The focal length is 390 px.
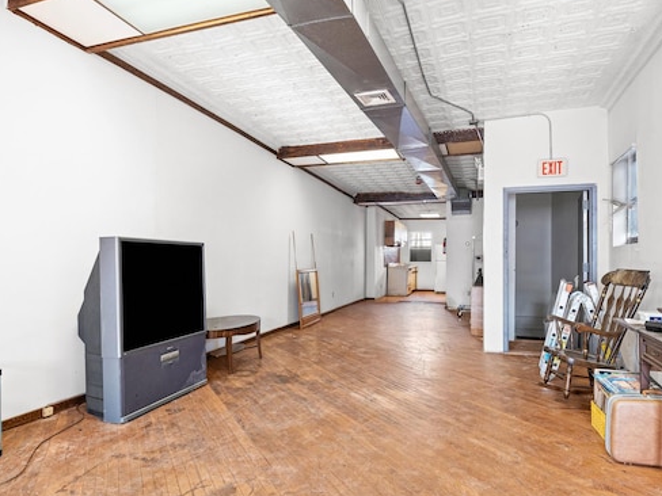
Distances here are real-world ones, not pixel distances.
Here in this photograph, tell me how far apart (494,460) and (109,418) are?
283 cm

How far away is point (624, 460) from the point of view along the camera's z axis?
2.20m

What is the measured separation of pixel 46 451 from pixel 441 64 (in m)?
4.31

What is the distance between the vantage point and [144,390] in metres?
3.30

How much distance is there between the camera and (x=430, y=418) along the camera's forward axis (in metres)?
2.99

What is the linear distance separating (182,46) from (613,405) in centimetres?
438

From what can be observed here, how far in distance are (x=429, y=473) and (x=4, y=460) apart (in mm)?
2589

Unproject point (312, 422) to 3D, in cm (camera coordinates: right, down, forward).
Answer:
(-13, 135, 301)

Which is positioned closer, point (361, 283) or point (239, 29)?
point (239, 29)

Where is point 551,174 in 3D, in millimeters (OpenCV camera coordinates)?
(2779, -924, 4763)

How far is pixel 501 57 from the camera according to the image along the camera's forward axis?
355cm

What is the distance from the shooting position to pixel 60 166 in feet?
11.2

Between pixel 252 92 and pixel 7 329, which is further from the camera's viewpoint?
pixel 252 92

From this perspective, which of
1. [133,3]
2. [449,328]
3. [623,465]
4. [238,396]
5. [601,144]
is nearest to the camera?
[623,465]

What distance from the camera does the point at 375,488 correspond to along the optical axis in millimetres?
2074

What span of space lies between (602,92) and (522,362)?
321 centimetres

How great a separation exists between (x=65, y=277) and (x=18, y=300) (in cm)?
39

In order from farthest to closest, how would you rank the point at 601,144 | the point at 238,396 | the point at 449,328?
the point at 449,328 → the point at 601,144 → the point at 238,396

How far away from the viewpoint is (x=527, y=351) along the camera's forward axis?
5036 millimetres

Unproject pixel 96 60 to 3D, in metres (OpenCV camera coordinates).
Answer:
(-2.06, -1.66, 3.77)

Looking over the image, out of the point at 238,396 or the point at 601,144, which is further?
the point at 601,144

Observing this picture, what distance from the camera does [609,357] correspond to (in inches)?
121

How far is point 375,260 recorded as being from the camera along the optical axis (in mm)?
12453
